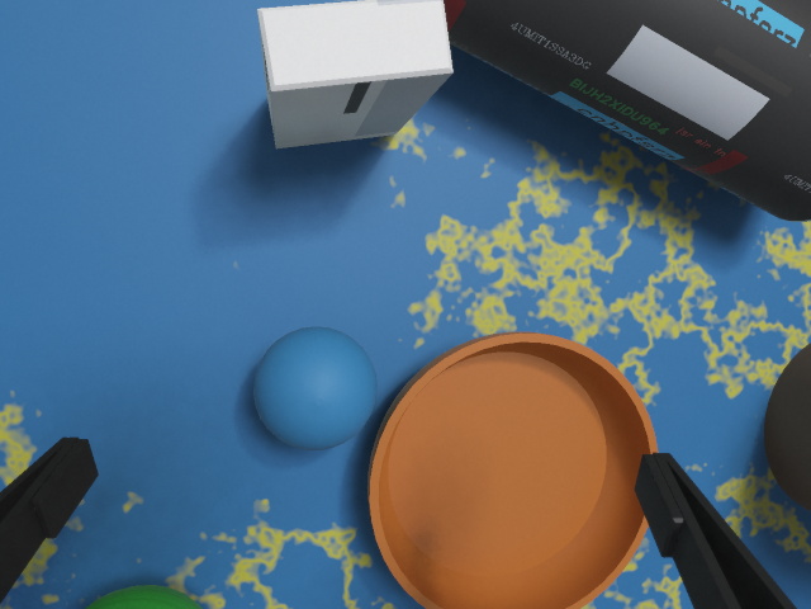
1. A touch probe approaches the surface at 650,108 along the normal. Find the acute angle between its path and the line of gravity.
66°
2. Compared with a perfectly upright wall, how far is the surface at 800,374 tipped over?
4°
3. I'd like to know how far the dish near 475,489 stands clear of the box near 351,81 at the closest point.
60mm
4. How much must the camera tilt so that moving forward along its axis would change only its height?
12°
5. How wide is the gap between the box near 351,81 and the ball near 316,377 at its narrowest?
49mm
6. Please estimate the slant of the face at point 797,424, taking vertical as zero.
4°
